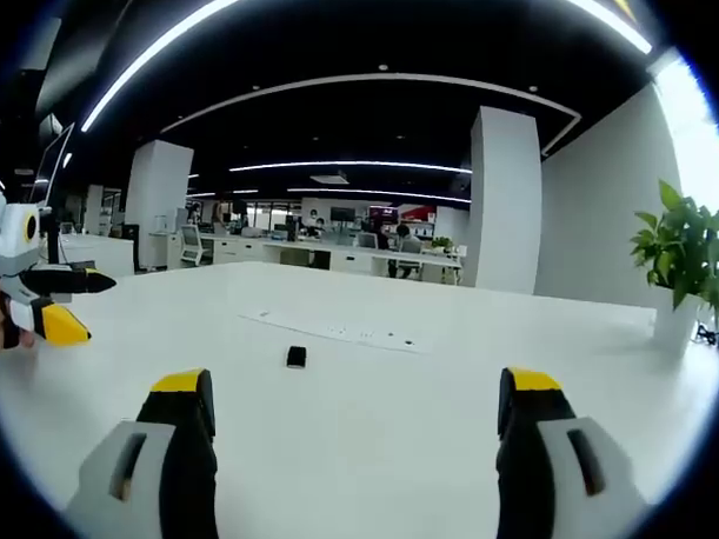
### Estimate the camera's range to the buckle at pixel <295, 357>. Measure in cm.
About 26 cm

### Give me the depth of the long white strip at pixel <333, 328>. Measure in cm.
About 36 cm

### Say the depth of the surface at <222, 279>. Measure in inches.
About 23 in

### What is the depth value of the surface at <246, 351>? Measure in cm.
About 26 cm

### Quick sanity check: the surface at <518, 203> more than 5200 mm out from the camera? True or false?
False

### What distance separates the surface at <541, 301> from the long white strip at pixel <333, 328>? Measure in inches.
About 28 in

